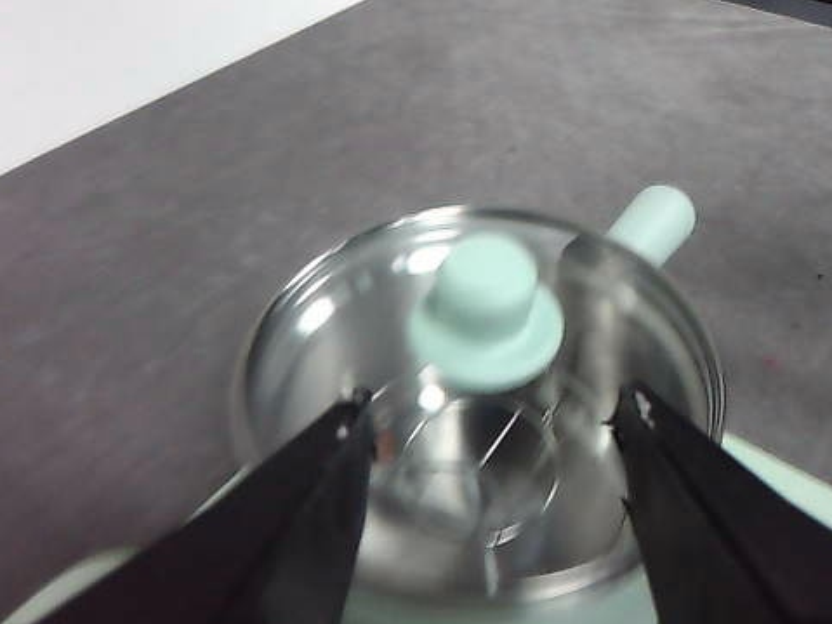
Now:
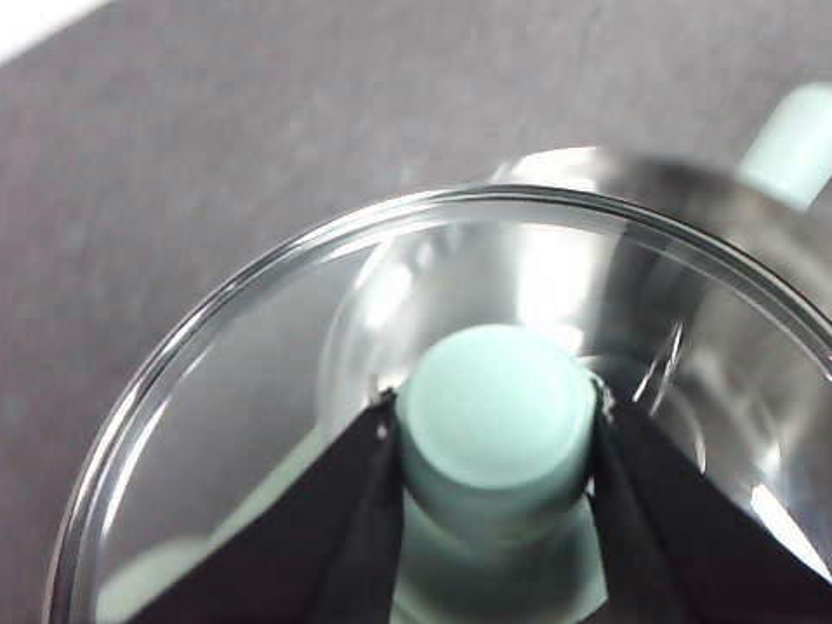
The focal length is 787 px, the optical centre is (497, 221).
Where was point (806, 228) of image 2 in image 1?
[625, 279]
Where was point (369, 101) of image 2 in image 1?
[310, 218]
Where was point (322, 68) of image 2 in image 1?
[271, 191]
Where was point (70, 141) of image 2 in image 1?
[41, 249]
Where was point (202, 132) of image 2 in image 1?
[160, 242]
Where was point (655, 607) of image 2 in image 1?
on the gripper
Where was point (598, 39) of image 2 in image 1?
[512, 170]
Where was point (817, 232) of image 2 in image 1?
[633, 282]
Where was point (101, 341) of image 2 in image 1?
[52, 416]
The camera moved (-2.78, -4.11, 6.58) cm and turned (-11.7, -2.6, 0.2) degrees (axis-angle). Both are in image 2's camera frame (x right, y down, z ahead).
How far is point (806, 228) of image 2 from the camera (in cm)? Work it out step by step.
In image 1: (625, 279)
Lens distortion: small
Without the rotation = (625, 279) rotated by (11.7, 2.6, -0.2) degrees = (663, 117)
Parallax in x = 663 - 806 = -143 px
Pixels from centre = 663 - 497 = 166 px
Depth = (focal length · move right - pixels from centre · move ahead) / parallax = (787 · (-2.78) - 166 · 6.58) / (-143) = (-2187.86 - 1092.28) / (-143) = -3280.14 / (-143) = 22.9 cm
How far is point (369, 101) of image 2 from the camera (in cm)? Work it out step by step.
In image 1: (310, 218)
Lens distortion: small
Without the rotation = (310, 218) rotated by (11.7, 2.6, -0.2) degrees = (344, 56)
Parallax in y = 56 - 101 = -45 px
Pixels from centre = 56 - 221 = -165 px
Depth = (focal length · move down - pixels from centre · move ahead) / parallax = (787 · (-4.11) - (-165) · 6.58) / (-45) = (-3234.57 - (-1085.7)) / (-45) = -2148.87 / (-45) = 47.8 cm
